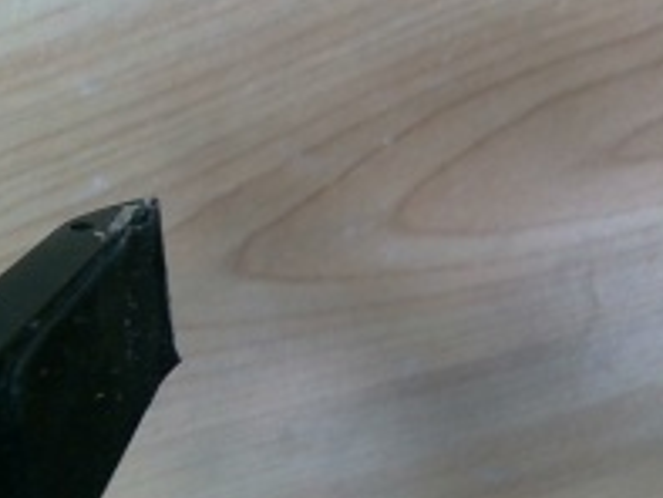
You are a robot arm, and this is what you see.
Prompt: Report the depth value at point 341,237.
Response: 12.7 centimetres

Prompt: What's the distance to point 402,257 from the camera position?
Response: 12.8 centimetres

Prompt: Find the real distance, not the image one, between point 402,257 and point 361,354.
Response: 2.0 centimetres

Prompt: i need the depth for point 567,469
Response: 14.2 centimetres

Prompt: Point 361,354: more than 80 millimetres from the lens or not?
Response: yes

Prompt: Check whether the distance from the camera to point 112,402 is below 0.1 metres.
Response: yes

